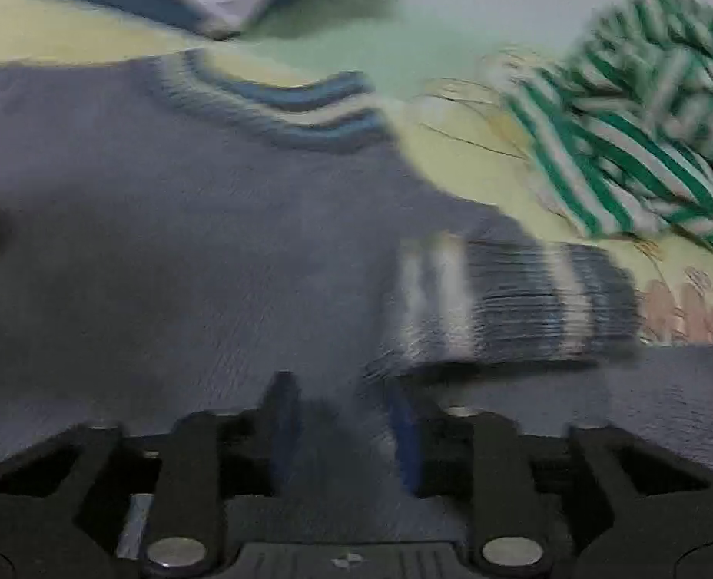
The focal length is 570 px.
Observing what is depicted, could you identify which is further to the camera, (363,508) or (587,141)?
(587,141)

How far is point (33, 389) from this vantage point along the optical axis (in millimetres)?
161

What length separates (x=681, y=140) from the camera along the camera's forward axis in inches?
11.75

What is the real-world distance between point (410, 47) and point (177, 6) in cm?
20.0

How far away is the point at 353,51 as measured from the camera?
431 millimetres

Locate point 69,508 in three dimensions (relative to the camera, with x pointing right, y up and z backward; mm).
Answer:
(-36, -29, -63)

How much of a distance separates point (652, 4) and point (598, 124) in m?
0.108

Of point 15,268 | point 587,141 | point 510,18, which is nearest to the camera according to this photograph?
point 15,268

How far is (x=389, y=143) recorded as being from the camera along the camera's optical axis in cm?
29.1

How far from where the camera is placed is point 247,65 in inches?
14.88

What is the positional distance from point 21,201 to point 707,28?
40.8cm

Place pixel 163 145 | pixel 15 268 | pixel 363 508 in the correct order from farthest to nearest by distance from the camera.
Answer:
pixel 163 145, pixel 15 268, pixel 363 508

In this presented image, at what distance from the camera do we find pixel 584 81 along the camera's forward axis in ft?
1.196

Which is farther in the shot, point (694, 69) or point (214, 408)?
point (694, 69)

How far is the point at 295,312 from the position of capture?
0.204 meters

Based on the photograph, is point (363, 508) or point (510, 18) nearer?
point (363, 508)

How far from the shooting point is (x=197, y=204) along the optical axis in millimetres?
242

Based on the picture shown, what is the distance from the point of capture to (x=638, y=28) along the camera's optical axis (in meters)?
0.331

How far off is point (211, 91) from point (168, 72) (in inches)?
1.55

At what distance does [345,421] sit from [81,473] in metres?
0.112

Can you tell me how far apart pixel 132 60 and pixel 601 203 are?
0.303m

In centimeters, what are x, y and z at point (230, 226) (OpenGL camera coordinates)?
(-5.3, 2.6, -23.6)

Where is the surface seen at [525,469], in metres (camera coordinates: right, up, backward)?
(0.025, -0.027, -0.079)
